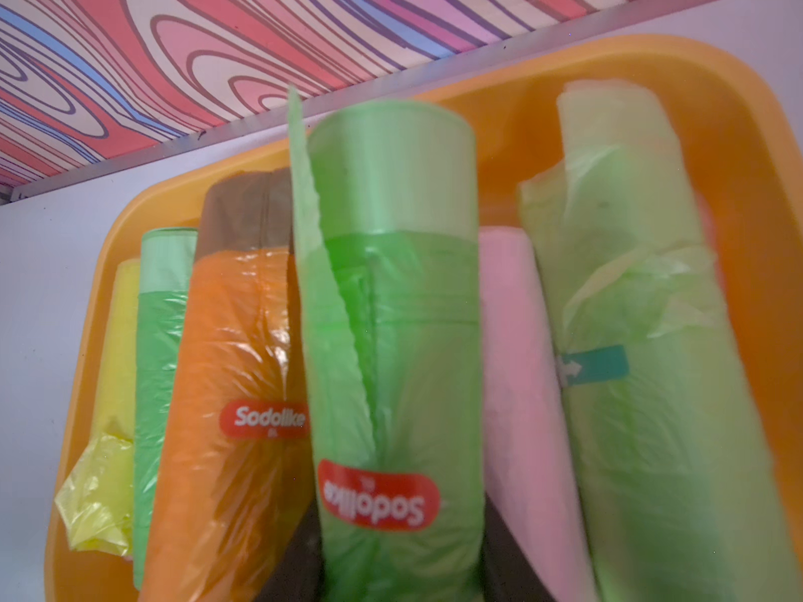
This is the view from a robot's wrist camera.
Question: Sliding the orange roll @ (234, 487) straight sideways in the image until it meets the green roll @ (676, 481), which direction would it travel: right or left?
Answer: Right

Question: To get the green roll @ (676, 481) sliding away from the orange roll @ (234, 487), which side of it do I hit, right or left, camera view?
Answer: Left

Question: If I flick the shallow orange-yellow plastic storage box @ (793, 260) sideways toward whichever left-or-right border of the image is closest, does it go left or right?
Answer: Right

